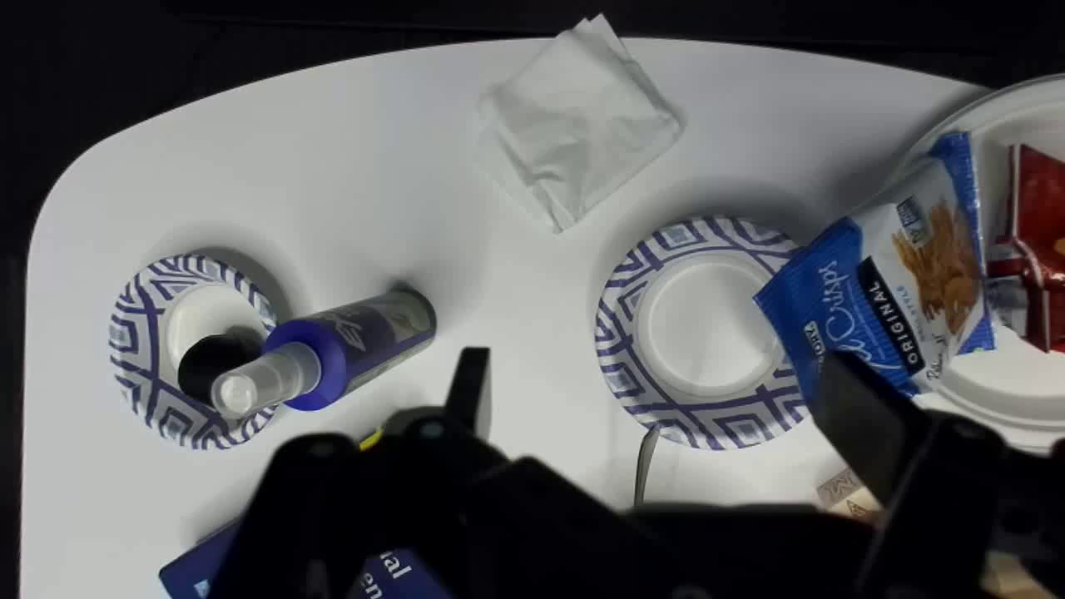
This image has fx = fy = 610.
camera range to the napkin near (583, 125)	41 centimeters
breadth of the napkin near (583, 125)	12 centimeters
